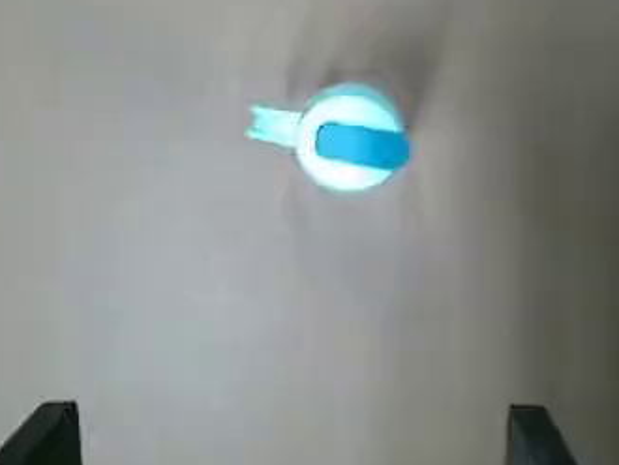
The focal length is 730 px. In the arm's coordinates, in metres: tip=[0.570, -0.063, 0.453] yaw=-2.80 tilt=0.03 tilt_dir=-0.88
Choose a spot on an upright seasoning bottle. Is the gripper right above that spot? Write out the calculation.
Upright seasoning bottle: pixel (349, 135)
Where the gripper would land: (342, 189)
Error right in the image ≈ 0.009 m
Error up in the image ≈ 0.051 m
Image right, in the arm's axes = (cos(yaw), sin(yaw)) = (cos(-2.80), sin(-2.80)) = (-0.942, -0.335)
Image up, in the arm's axes = (-sin(yaw), cos(yaw)) = (0.335, -0.942)
Move = error right * image right + error up * image up = 0.009 * (-0.942, -0.335) + 0.051 * (0.335, -0.942) = (0.009, -0.051) m
Target = tip + move = (0.570, -0.063) + (0.009, -0.051) = (0.579, -0.114) m
Distance to move = sqrt(0.009^2 + (-0.051)^2) = 0.052 m
Lined up (within 0.02 m)? 0.052 >= 0.02, so no
